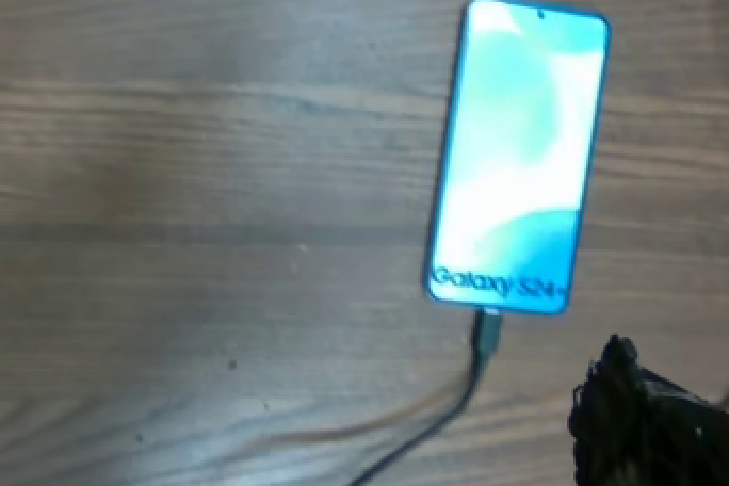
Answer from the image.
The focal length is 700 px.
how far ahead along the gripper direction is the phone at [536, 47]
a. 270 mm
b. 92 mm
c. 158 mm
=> a
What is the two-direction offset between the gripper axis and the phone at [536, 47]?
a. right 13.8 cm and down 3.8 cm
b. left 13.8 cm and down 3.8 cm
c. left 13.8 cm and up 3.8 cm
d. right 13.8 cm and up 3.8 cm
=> a
